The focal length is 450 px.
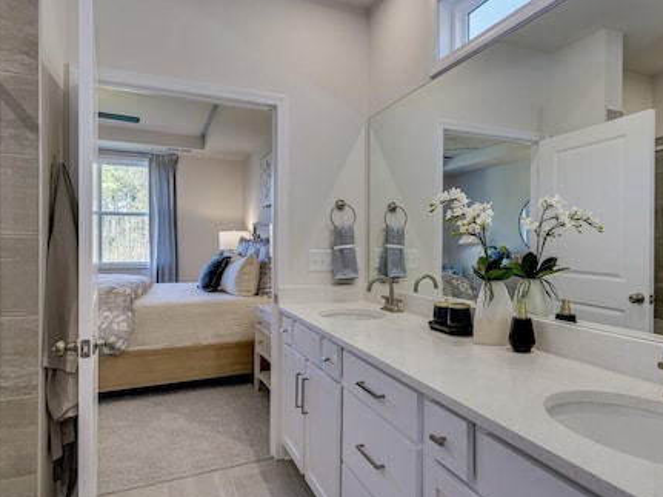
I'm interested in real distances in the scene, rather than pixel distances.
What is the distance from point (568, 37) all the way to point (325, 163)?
1.54 m

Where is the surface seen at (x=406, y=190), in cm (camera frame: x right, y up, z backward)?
(43, 33, -247)

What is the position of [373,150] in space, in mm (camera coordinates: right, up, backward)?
(265, 602, -2730)

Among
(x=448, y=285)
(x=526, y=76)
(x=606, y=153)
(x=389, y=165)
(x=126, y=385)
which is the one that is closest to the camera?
(x=606, y=153)

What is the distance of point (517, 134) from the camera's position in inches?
66.0

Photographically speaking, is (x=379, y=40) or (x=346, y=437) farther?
(x=379, y=40)

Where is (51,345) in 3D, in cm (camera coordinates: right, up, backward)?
(-109, -38, -192)

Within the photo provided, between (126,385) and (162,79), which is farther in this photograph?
(126,385)

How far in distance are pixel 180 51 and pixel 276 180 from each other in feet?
2.66

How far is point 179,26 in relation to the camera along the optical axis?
7.96 feet

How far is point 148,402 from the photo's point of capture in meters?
3.59

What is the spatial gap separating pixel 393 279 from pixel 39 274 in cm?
161

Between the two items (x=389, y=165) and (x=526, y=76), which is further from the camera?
(x=389, y=165)

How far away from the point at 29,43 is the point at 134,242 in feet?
17.7

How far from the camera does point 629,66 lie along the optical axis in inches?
48.4

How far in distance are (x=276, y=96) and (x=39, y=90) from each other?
1131 millimetres

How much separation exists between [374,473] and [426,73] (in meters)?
1.81

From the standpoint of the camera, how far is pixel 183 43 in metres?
2.43

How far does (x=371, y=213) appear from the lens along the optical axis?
2.75 metres

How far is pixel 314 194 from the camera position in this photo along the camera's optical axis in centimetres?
269

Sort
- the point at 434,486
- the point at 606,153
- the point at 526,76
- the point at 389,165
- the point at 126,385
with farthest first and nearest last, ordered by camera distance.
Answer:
the point at 126,385
the point at 389,165
the point at 526,76
the point at 606,153
the point at 434,486

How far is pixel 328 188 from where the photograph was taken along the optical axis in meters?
2.72

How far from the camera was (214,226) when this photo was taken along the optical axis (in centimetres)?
711
